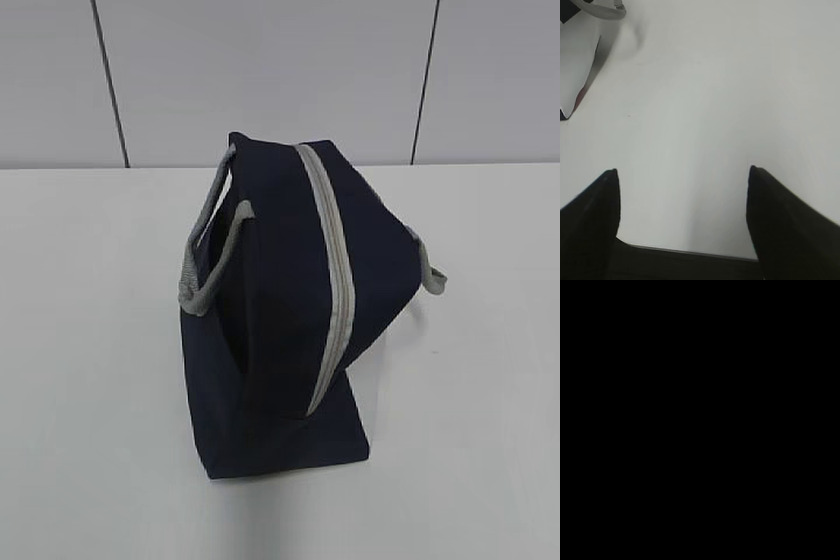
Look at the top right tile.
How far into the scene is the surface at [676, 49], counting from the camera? 464 millimeters
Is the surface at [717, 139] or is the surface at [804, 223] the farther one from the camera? the surface at [717, 139]
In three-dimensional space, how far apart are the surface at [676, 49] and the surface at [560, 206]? 288 millimeters
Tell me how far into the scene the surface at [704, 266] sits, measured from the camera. 307 millimeters
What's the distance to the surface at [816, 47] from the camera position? 450 millimeters
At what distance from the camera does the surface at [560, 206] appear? 343 millimeters
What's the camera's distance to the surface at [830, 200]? 335 millimeters
